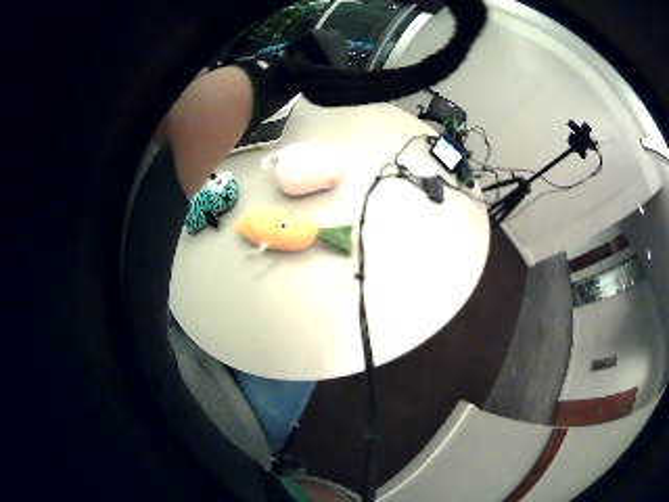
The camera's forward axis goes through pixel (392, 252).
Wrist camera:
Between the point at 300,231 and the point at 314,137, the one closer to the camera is the point at 300,231.
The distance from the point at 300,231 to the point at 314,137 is 14.4 inches.
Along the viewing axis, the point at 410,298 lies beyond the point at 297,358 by 4.0 inches.
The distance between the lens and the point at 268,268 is 10.0 inches.
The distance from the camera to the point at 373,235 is 13.6 inches.
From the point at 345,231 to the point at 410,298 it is 6.9 inches.
